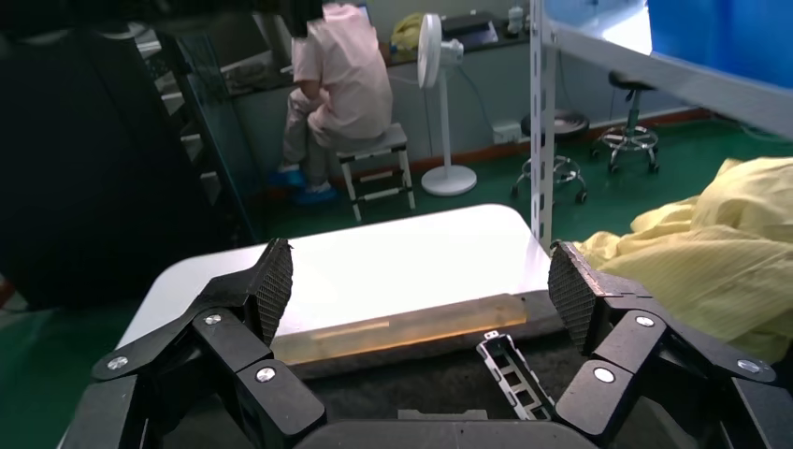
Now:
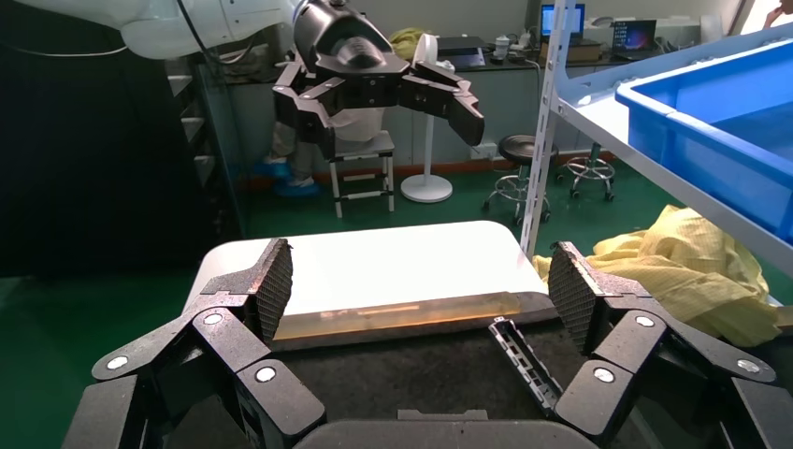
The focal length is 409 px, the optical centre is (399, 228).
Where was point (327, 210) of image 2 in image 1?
[346, 215]
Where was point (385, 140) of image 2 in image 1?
[397, 134]
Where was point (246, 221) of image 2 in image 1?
[262, 234]
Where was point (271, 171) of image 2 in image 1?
[285, 180]
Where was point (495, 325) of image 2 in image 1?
[485, 343]
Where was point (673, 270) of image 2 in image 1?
[745, 244]
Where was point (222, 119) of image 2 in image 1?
[224, 131]
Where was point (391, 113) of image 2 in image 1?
[401, 104]
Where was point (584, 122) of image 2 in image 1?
[588, 43]
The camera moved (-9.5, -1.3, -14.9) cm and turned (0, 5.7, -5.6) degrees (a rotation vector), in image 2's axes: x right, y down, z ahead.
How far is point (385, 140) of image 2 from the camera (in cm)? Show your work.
In image 1: (397, 134)
Lens distortion: small
With the camera's turn undone = (397, 134) rotated by (0, -5.7, 5.6) degrees = (365, 132)
Disparity in x = 365 − 385 = -20 px
Pixels from centre = 365 − 399 = -34 px
Depth = (focal length × move right − pixels from centre × move ahead) ÷ disparity = (409 × (-9.5) − (-34) × (-14.9)) ÷ (-20) = (-3885.5 − 506.6) ÷ (-20) = -4392.1 ÷ (-20) = 219.6 cm
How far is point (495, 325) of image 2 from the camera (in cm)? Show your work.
In image 1: (485, 343)
Lens distortion: small
With the camera's turn undone = (485, 343) rotated by (0, -5.7, 5.6) degrees = (432, 347)
Disparity in x = 432 − 495 = -63 px
Pixels from centre = 432 − 399 = 33 px
Depth = (focal length × move right − pixels from centre × move ahead) ÷ disparity = (409 × (-9.5) − 33 × (-14.9)) ÷ (-63) = (-3885.5 − (-491.7)) ÷ (-63) = -3393.8 ÷ (-63) = 53.9 cm
